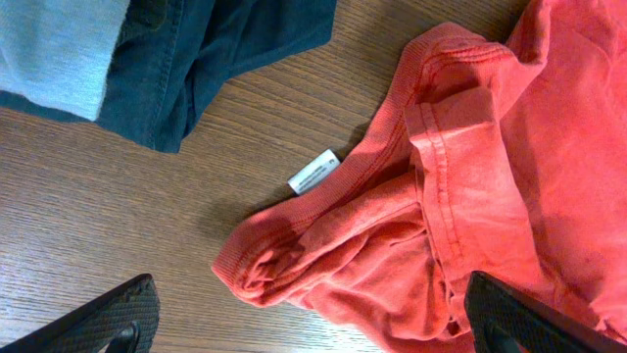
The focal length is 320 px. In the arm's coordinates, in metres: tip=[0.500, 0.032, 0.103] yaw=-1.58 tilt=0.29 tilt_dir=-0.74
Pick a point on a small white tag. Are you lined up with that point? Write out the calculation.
Small white tag: at (304, 181)
Where the gripper would land: (279, 189)
Error right in the picture ≈ 0.016 m
Error up in the picture ≈ 0.004 m
Picture right, in the arm's axes = (cos(yaw), sin(yaw)) = (cos(-1.58), sin(-1.58)) = (-0.009, -1.000)
Picture up, in the arm's axes = (-sin(yaw), cos(yaw)) = (1.000, -0.009)
Move = error right × picture right + error up × picture up = 0.016 × (-0.009, -1.000) + 0.004 × (1.000, -0.009) = (0.004, -0.016) m
New position = tip + move = (0.500, 0.032) + (0.004, -0.016) = (0.504, 0.016) m
Distance to move = √(0.004² + (-0.016)²) = 0.016 m
Lined up (within 0.02 m)? 0.016 < 0.02, so yes
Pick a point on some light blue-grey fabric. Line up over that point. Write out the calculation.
Light blue-grey fabric: at (60, 33)
Where the gripper would land: (279, 189)
Error right in the picture ≈ -0.074 m
Error up in the picture ≈ 0.074 m
Picture right, in the arm's axes = (cos(yaw), sin(yaw)) = (cos(-1.58), sin(-1.58)) = (-0.009, -1.000)
Picture up, in the arm's axes = (-sin(yaw), cos(yaw)) = (1.000, -0.009)
Move = error right × picture right + error up × picture up = -0.074 × (-0.009, -1.000) + 0.074 × (1.000, -0.009) = (0.075, 0.073) m
New position = tip + move = (0.500, 0.032) + (0.075, 0.073) = (0.575, 0.105) m
Distance to move = √(0.075² + 0.073²) = 0.105 m
Already lined up (within 0.02 m)? 0.105 ≥ 0.02, so no
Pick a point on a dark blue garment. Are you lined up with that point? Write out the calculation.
Dark blue garment: at (218, 38)
Where the gripper would land: (279, 189)
Error right in the picture ≈ -0.029 m
Error up in the picture ≈ 0.082 m
Picture right, in the arm's axes = (cos(yaw), sin(yaw)) = (cos(-1.58), sin(-1.58)) = (-0.009, -1.000)
Picture up, in the arm's axes = (-sin(yaw), cos(yaw)) = (1.000, -0.009)
Move = error right × picture right + error up × picture up = -0.029 × (-0.009, -1.000) + 0.082 × (1.000, -0.009) = (0.082, 0.028) m
New position = tip + move = (0.500, 0.032) + (0.082, 0.028) = (0.582, 0.060) m
Distance to move = √(0.082² + 0.028²) = 0.087 m
Lined up (within 0.02 m)? 0.087 ≥ 0.02, so no
